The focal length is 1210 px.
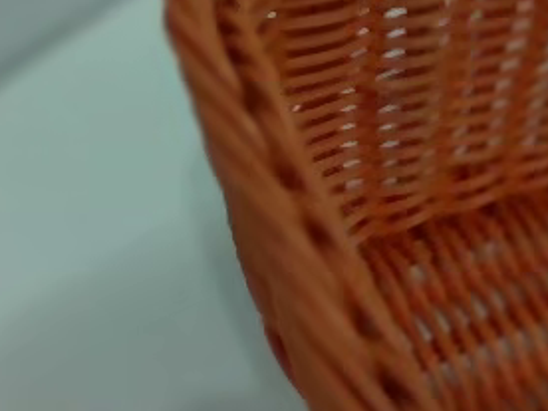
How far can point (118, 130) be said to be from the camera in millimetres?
390

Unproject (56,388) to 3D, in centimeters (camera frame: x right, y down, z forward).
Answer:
(-6.3, 5.3, 35.3)

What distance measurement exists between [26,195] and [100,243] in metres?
0.032

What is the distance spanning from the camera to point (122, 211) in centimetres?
37.6

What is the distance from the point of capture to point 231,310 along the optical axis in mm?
354

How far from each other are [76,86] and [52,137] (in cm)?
2.1

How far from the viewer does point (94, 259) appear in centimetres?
37.0

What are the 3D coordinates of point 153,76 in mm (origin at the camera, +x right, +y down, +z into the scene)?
(-40, -43, 398)

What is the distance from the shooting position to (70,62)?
406mm

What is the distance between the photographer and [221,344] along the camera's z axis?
35.0 cm

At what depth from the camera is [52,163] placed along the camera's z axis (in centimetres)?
38.9

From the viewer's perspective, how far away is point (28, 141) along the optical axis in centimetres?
39.4

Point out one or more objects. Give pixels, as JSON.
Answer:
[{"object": "orange basket", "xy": [533, 290]}]
